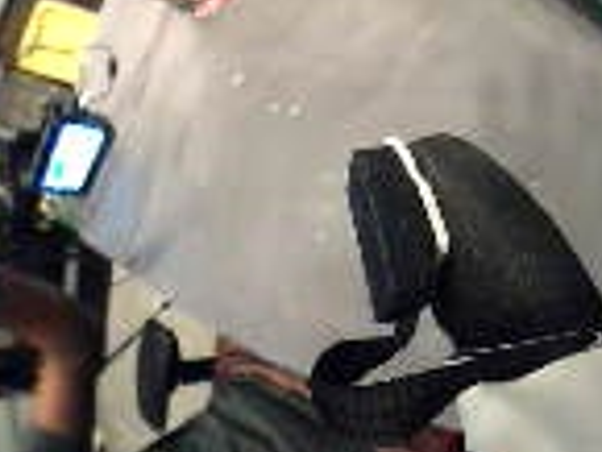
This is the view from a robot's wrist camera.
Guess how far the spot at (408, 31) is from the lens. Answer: 21.2 cm
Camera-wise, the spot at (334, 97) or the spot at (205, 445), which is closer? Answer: The spot at (334, 97)
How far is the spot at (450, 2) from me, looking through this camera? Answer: 19.4 cm
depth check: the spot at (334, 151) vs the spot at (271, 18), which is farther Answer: The spot at (271, 18)
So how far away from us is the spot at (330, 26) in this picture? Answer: 24.9 cm
